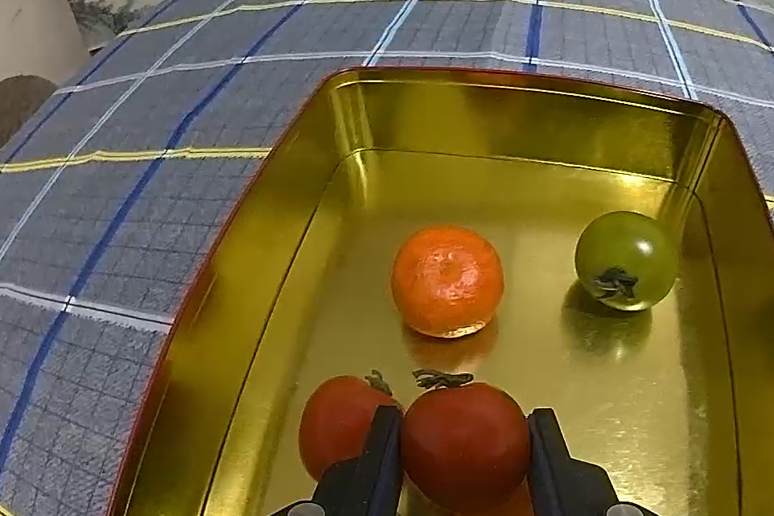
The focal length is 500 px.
If this photo were mirrored horizontally, which would appear on the right, the green tomato located at (623, 250) or the tangerine located at (449, 279)? -> the tangerine
After turning the printed photo 360 degrees, which side of the tangerine located at (449, 279) is the green tomato located at (623, 250) on, left or right? -> right
Cutting a taut straight cable from the camera to each object, which object, the red tomato located at (467, 446) or the green tomato located at (623, 250), gets the longer cable? -> the green tomato
